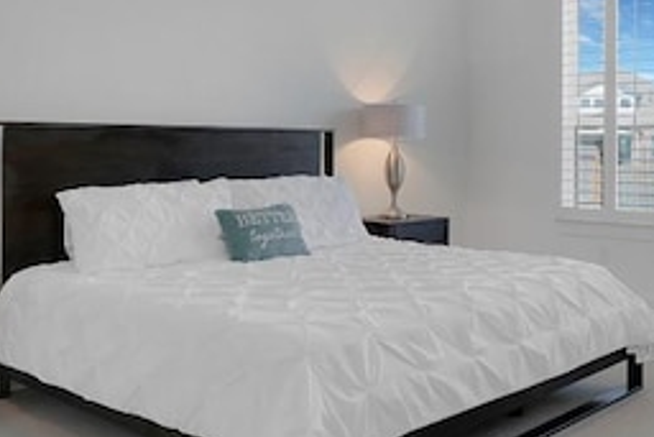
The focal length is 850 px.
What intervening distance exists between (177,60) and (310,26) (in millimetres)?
1004

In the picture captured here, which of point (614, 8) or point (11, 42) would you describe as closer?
point (11, 42)

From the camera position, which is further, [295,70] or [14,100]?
[295,70]

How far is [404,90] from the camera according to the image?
6060 mm

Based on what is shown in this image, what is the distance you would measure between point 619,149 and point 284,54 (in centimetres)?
232

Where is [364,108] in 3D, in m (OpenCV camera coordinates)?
(0.25, -0.73, 5.57)

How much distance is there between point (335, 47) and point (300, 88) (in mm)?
412

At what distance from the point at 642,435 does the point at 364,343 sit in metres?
1.37

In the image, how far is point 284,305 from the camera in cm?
314

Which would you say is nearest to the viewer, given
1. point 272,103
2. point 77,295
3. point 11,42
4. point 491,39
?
point 77,295

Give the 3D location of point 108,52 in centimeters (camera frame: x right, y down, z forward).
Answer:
(-110, -87, 455)

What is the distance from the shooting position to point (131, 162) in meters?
4.53

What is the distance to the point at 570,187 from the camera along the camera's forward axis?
5863mm

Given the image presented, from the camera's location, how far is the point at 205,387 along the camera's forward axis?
2.82m

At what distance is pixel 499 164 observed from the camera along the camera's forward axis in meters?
6.30

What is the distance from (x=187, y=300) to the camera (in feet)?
10.6

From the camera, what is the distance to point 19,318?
3.87m

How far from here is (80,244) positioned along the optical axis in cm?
400

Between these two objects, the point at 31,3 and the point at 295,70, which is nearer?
the point at 31,3

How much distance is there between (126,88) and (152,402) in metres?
2.09

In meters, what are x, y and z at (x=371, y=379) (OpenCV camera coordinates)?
(0.15, 0.49, 2.70)

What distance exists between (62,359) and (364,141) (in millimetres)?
2871

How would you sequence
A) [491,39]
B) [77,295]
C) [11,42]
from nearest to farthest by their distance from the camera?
[77,295]
[11,42]
[491,39]
